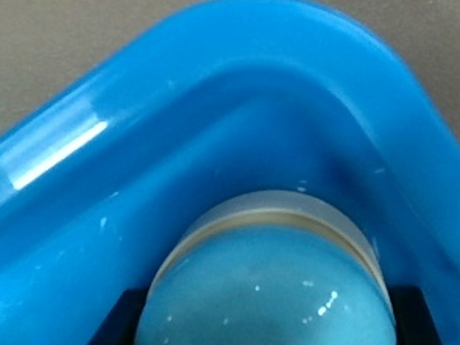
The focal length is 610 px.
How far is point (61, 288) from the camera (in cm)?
15.5
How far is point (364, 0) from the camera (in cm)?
14.6
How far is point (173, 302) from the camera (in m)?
0.124
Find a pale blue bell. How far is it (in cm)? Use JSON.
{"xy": [262, 333], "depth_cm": 11.8}
